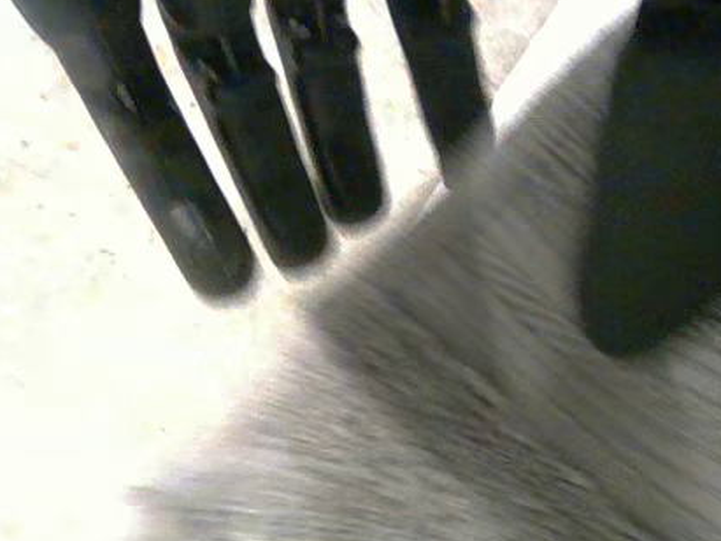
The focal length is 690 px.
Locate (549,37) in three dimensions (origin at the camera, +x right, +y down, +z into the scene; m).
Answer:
(0.151, -0.184, 0.547)

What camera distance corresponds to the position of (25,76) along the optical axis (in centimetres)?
49.2

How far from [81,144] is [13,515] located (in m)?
0.268

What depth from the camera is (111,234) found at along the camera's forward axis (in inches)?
20.00

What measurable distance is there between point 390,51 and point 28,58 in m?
0.254

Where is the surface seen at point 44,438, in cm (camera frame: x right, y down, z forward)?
(-22.5, 12.1, 50.4)

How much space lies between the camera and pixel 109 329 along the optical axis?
51.0 cm

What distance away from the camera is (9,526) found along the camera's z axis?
501 mm

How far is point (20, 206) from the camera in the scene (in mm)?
494

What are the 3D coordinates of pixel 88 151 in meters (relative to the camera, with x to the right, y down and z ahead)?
(-0.188, -0.082, 0.502)

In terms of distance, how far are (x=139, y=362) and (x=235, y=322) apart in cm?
7.5

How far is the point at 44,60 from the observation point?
0.494 metres

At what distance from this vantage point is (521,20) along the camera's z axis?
1.872ft

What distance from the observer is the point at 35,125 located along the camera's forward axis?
494 mm

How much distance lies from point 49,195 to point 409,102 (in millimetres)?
272

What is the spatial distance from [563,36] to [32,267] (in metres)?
0.423

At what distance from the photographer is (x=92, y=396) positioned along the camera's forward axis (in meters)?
0.509

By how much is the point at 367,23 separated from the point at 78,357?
32.8 centimetres
